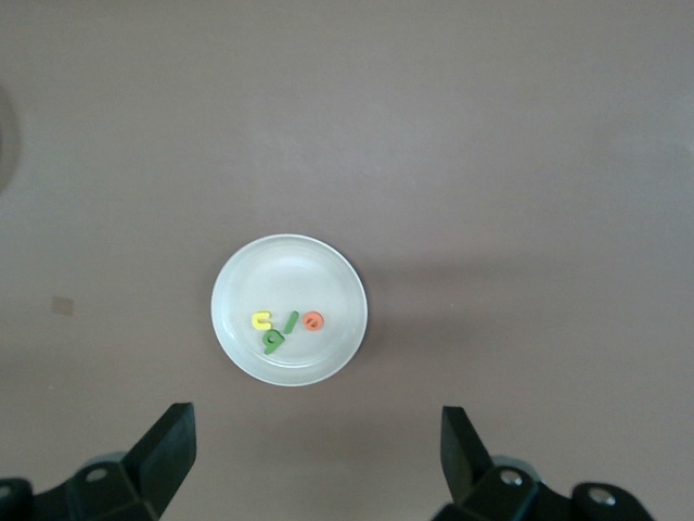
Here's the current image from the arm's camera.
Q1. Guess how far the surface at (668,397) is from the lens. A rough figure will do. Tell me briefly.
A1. Close to 22in.

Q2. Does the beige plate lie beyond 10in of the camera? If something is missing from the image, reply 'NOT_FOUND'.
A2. yes

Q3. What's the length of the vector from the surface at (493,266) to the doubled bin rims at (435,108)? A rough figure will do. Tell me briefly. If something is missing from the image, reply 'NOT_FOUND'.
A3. NOT_FOUND

